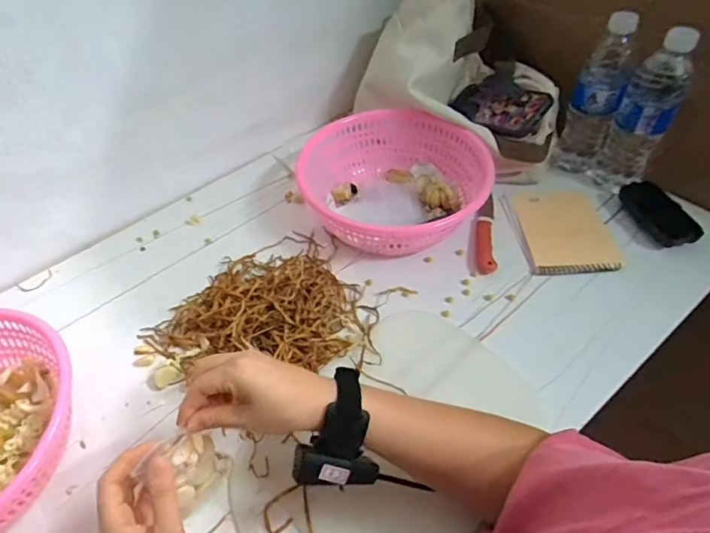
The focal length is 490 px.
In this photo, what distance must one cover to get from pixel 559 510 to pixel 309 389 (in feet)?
0.63

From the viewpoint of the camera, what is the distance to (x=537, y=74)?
2.339ft

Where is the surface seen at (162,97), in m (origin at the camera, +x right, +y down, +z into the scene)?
(-0.265, -0.232, 0.645)

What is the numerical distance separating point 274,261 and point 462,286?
247mm

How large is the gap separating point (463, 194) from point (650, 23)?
0.28 meters

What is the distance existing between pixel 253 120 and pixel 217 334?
0.37m

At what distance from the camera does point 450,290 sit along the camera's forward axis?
63.1 centimetres

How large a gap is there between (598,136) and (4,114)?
768 mm

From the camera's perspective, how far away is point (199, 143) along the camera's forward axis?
0.72m

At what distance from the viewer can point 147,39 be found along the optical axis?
1.941ft

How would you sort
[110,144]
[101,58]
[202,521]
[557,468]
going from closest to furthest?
1. [557,468]
2. [202,521]
3. [101,58]
4. [110,144]

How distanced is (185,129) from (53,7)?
8.71 inches

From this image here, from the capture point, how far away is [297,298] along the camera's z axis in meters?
0.59

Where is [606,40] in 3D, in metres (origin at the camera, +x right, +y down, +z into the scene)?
(0.316, -0.286, 0.648)

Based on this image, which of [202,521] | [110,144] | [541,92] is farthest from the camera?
[541,92]

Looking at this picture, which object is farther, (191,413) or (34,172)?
(34,172)

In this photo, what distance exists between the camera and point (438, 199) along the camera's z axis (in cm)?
67.3

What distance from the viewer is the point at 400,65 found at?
70.0 cm

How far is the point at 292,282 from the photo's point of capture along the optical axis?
60.1 centimetres

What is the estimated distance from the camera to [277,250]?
2.179 ft

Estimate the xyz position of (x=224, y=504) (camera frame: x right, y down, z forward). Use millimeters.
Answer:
(-125, 228, 454)

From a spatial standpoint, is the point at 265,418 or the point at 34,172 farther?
the point at 34,172
